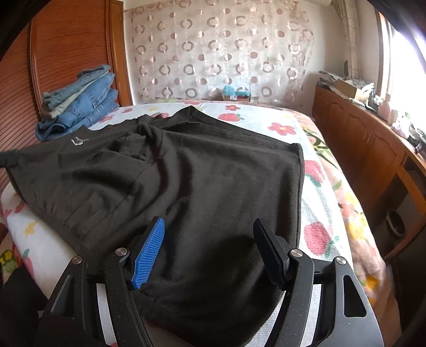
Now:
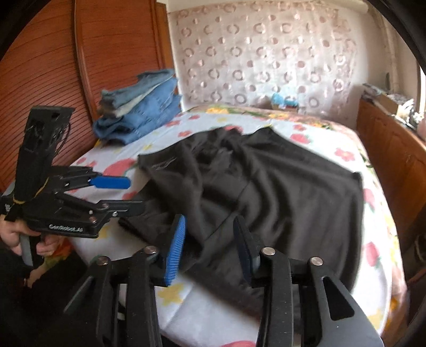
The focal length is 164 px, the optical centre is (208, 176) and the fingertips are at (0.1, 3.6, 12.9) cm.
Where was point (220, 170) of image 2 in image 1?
[126, 155]
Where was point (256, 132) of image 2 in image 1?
[177, 114]
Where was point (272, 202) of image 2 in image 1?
[172, 182]
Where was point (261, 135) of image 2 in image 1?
[182, 117]
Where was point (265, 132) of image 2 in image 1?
[186, 113]
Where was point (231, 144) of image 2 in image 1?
[145, 128]
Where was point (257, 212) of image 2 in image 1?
[153, 194]
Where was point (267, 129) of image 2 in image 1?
[188, 109]
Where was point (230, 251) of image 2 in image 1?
[114, 236]
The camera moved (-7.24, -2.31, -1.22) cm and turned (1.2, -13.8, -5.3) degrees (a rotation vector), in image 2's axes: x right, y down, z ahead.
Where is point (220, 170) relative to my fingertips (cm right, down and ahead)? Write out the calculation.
In image 1: (126, 155)
Lens distortion: too large to triangulate
Estimated depth ≈ 23.0 cm
Right of the camera = (x − centre x) × depth ÷ focal length = (220 − 208) × 23.0 ÷ 164 = 1.7 cm
Down from the camera = (y − centre y) × depth ÷ focal length = (170 − 176) × 23.0 ÷ 164 = -0.8 cm
Offset = (right, down, depth) − fingertips = (1.7, -0.8, 23.0) − (0.1, 3.6, 12.9) = (1.6, -4.4, 10.1) cm
Would the fingertips close on that exact spot? no
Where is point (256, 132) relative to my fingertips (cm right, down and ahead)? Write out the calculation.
In image 1: (177, 114)
Lens distortion: too large to triangulate
Estimated depth ≈ 30.2 cm
Right of the camera ≈ 9.4 cm
Down from the camera ≈ -8.6 cm
Offset = (right, down, depth) − fingertips = (9.4, -8.6, 30.2) − (0.1, 3.6, 12.9) = (9.3, -12.2, 17.3) cm
Would the fingertips close on that exact spot? no
